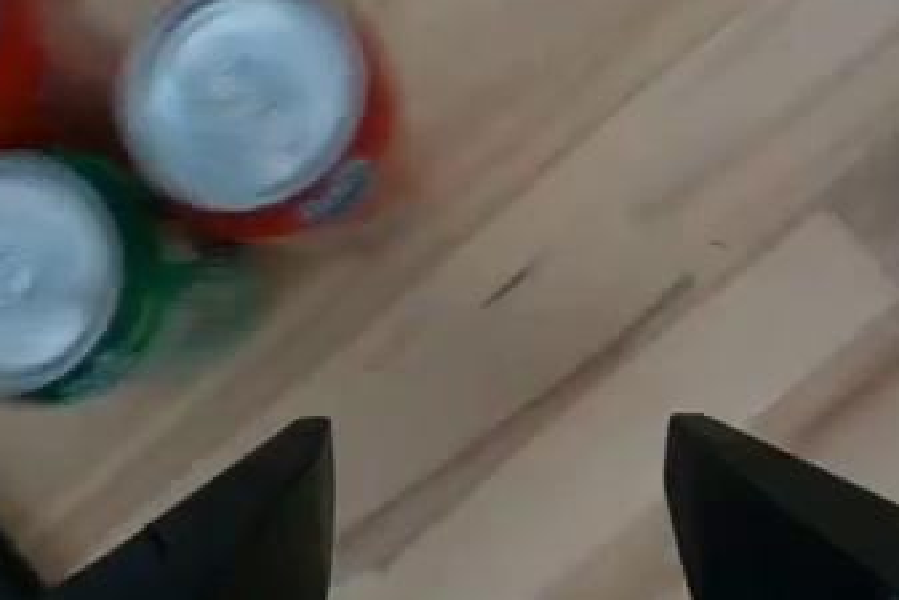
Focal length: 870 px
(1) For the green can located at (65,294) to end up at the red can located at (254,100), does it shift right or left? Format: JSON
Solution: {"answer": "right"}
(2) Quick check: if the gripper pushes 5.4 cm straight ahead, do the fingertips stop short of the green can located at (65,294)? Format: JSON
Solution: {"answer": true}
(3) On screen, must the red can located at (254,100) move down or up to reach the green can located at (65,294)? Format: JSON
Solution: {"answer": "down"}
